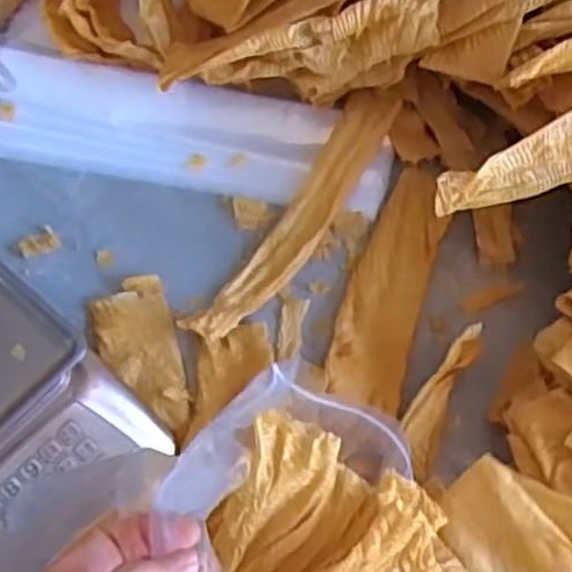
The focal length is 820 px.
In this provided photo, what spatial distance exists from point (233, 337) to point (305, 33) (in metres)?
0.288

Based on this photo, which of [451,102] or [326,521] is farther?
[451,102]

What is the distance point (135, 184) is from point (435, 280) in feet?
1.047

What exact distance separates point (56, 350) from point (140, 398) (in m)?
0.110

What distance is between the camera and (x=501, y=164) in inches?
26.73

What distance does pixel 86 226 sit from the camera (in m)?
0.828

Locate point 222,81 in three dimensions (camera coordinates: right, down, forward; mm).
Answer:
(-62, -200, 802)

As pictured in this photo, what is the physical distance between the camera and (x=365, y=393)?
733 mm

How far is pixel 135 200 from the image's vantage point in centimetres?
83.9

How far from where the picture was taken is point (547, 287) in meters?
0.772

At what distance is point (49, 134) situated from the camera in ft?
2.829

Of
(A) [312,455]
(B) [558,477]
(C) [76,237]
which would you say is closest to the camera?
(A) [312,455]

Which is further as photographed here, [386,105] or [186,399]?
[386,105]

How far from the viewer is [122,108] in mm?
881

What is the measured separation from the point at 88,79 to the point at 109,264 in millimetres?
226

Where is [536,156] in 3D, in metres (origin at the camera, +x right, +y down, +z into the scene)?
(0.207, -0.107, 0.677)

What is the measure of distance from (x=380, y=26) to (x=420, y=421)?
13.94 inches

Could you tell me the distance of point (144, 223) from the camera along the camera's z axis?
2.767 feet

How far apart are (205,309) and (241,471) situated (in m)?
0.296

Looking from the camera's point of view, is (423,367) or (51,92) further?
(51,92)

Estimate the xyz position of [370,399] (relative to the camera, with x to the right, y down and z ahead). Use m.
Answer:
(0.075, 0.101, 0.730)

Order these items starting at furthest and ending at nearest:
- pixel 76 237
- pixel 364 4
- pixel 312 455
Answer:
pixel 76 237, pixel 364 4, pixel 312 455

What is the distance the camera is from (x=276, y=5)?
801 mm
